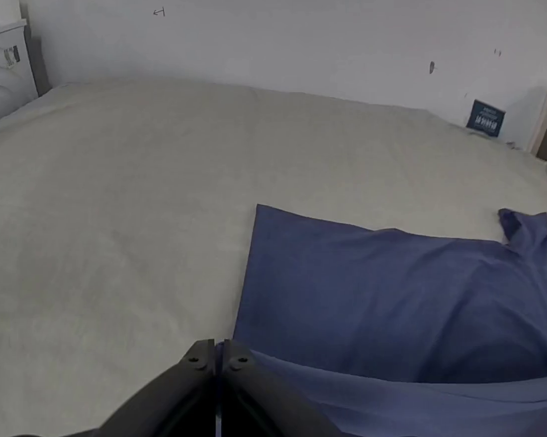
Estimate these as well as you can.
**Question:** Identify the one closer to the camera: the surface at 290,28 or the surface at 137,383.
Options: the surface at 290,28 | the surface at 137,383
**Answer:** the surface at 137,383

**Question:** Which one is less deep in the scene, the surface at 209,23 or the surface at 237,317?
Options: the surface at 209,23 | the surface at 237,317
**Answer:** the surface at 237,317

**Question:** Camera distance of the surface at 282,308?
Options: 14.8 cm | 27.6 cm
**Answer:** 27.6 cm

